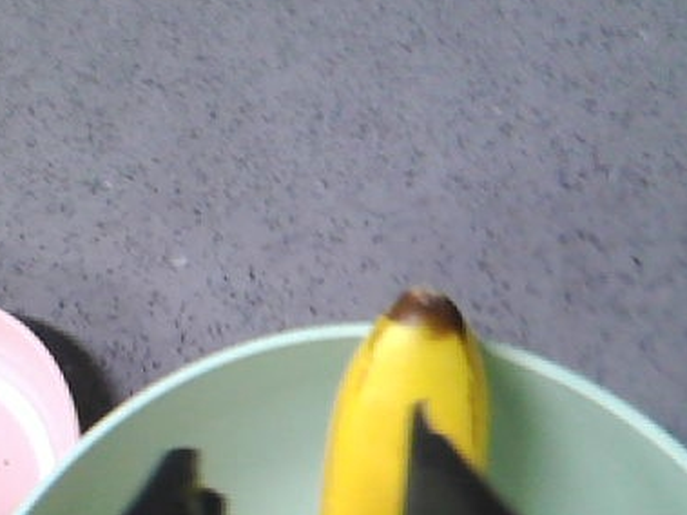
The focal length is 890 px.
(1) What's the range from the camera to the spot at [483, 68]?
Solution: 391 millimetres
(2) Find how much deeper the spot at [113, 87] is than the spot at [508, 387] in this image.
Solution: 217 millimetres
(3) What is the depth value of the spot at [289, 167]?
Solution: 387 millimetres
